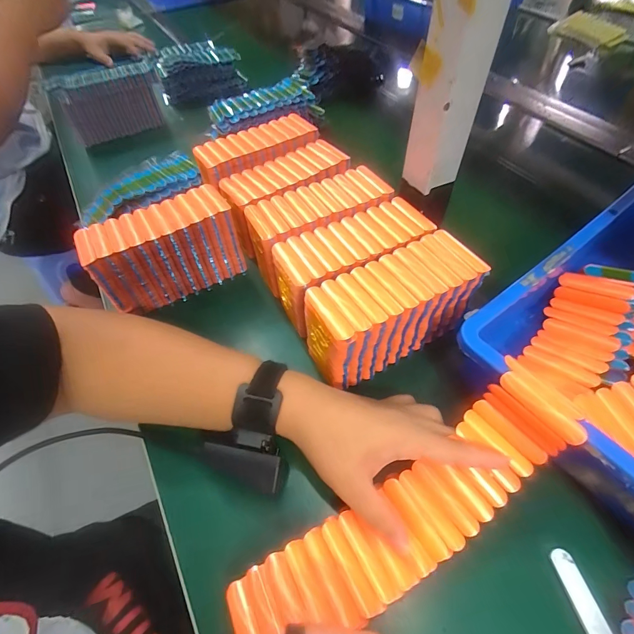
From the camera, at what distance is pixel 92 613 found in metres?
0.33

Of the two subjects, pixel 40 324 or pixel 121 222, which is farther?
pixel 121 222

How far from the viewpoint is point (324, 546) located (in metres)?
0.27

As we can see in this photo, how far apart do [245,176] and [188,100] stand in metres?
0.50

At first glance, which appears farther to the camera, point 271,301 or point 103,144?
point 103,144

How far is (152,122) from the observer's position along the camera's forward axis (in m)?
0.71

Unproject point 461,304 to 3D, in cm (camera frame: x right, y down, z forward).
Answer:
(13.8, -1.2, 34.4)

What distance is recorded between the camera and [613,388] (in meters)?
0.30

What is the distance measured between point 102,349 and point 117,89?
559 mm

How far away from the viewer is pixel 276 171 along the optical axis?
452mm

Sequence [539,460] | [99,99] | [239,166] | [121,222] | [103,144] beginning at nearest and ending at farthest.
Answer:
[539,460], [121,222], [239,166], [99,99], [103,144]

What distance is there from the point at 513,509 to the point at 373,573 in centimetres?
13.0

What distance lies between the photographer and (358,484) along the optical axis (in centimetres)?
26.4

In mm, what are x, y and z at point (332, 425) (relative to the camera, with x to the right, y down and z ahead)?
(12, 82, 272)

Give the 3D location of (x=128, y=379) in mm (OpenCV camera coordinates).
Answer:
(-167, 56, 319)

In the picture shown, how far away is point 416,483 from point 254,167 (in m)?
0.39

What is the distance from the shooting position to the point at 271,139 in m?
0.47

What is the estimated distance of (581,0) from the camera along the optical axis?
1.17 m

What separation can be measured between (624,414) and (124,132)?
85.6 centimetres

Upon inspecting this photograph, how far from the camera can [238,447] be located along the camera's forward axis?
298mm

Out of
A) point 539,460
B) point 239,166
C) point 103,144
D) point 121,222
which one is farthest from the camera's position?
point 103,144

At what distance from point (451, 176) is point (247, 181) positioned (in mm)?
230

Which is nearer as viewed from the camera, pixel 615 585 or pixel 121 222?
pixel 615 585
